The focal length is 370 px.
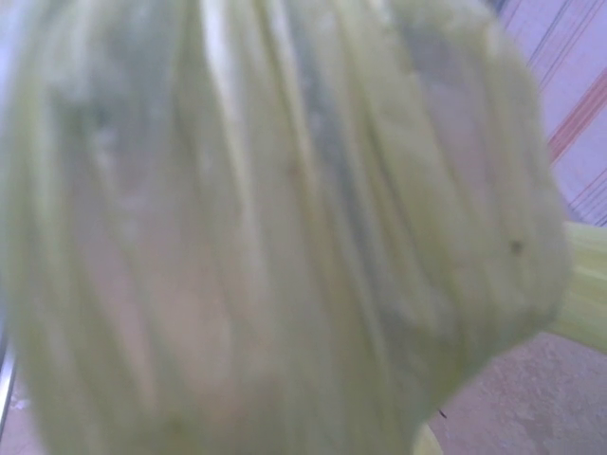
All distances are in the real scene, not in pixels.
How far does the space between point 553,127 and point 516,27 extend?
7.82 inches

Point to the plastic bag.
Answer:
(285, 227)

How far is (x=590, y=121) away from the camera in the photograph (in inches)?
21.64

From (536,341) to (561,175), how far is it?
1.054 feet

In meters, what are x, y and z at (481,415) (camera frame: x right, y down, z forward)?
(0.176, 0.186, 0.361)

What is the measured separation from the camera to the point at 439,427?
35.1 centimetres

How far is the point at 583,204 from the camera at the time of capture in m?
0.57

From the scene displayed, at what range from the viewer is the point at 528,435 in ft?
1.16

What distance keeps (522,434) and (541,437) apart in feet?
0.06

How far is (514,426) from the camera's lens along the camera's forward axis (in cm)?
35.8

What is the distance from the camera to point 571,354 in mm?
412

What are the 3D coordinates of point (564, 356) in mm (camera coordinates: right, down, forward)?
(292, 146, 410)

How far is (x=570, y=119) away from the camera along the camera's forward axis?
580 mm

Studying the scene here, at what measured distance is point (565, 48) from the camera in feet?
1.89
